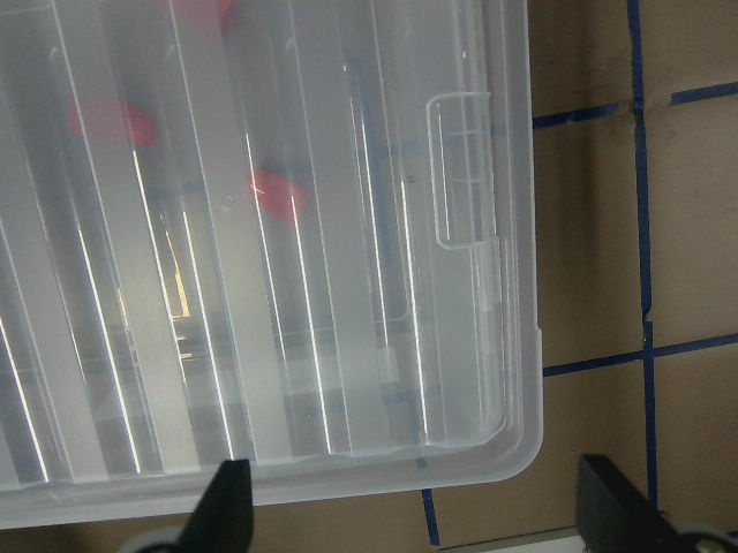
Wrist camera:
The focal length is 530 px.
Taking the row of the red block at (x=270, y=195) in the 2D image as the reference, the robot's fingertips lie below it.
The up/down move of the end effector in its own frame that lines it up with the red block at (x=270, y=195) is 4 in up.
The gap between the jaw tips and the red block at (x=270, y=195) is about 11 in.
